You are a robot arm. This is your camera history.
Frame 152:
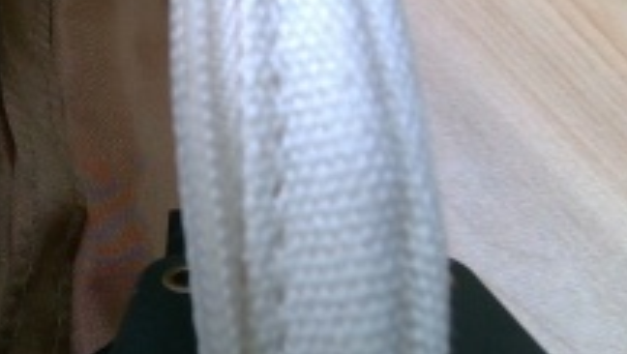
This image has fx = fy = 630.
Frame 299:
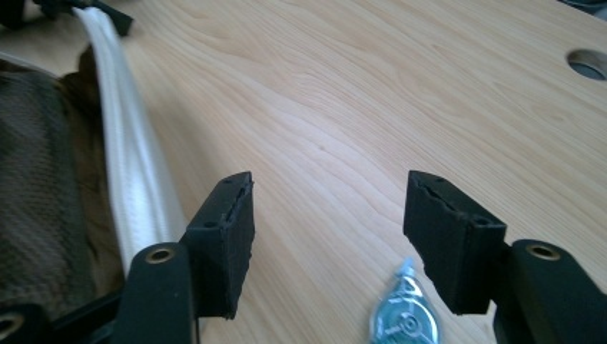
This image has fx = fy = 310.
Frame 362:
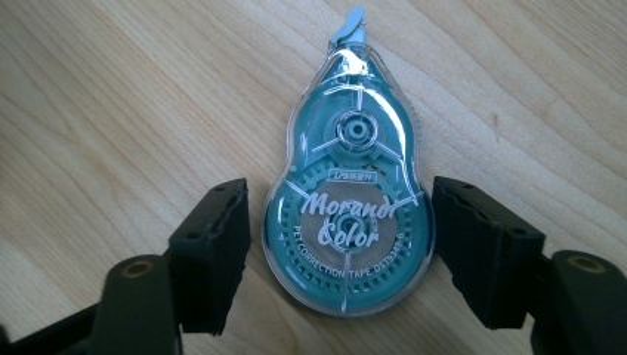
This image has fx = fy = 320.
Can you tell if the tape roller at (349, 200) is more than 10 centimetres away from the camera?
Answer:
No
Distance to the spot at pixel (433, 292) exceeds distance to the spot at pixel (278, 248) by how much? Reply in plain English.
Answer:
Estimated 2.2 centimetres.
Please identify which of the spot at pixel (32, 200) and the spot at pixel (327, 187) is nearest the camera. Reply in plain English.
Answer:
Looks like the spot at pixel (327, 187).
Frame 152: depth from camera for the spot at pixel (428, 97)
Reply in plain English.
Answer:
That's 16.2 centimetres.
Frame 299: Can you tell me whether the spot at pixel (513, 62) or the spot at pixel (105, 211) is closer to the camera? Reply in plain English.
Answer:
The nearer one is the spot at pixel (105, 211).
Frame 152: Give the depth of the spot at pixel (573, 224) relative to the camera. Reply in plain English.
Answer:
The camera is 15.6 centimetres from the spot at pixel (573, 224).
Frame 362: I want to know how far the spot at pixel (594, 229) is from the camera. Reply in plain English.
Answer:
Roughly 10.7 centimetres from the viewpoint.
